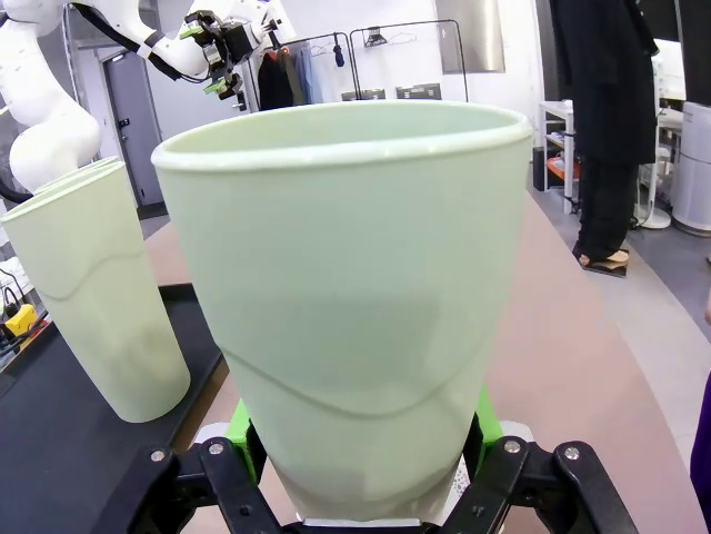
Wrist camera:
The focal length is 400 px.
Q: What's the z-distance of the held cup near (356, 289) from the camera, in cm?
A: Looks like 6.2 cm.
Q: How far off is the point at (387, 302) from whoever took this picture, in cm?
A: That's 6.4 cm.
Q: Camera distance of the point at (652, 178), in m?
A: Roughly 2.019 m.
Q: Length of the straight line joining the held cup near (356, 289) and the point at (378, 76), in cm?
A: Around 389.8 cm, point to point.
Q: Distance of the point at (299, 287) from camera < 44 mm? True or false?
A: false
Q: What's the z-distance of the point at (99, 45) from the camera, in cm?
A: That's 283.8 cm.
